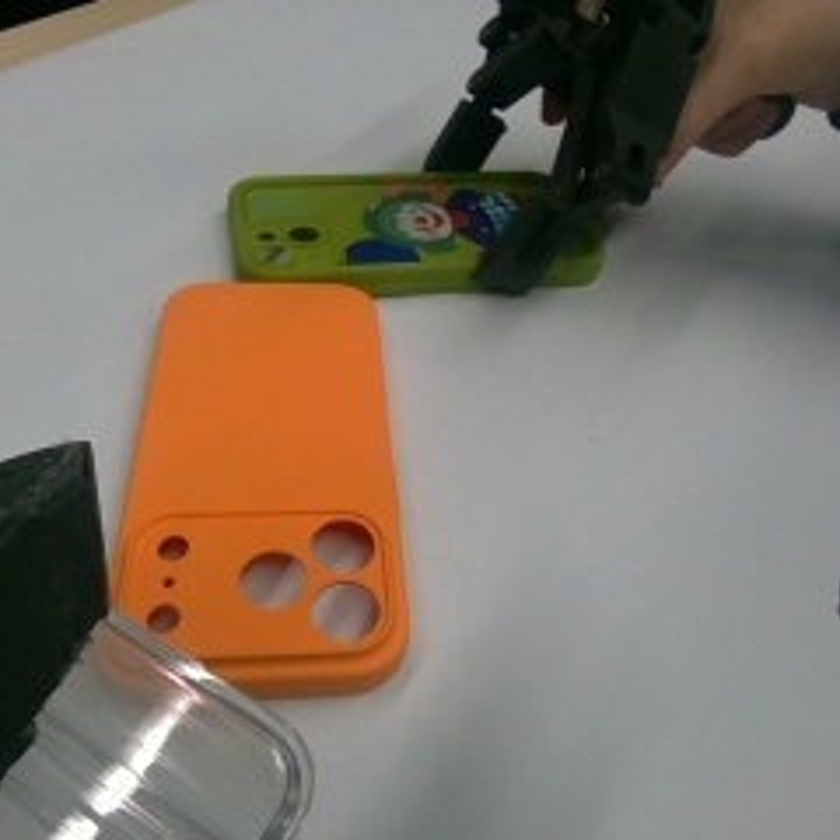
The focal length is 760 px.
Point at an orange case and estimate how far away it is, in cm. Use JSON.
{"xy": [260, 537], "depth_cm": 20.2}
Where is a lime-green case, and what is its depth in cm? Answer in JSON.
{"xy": [386, 232], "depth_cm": 31.3}
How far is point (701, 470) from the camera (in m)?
0.26
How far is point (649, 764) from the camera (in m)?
0.18
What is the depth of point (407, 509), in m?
0.23
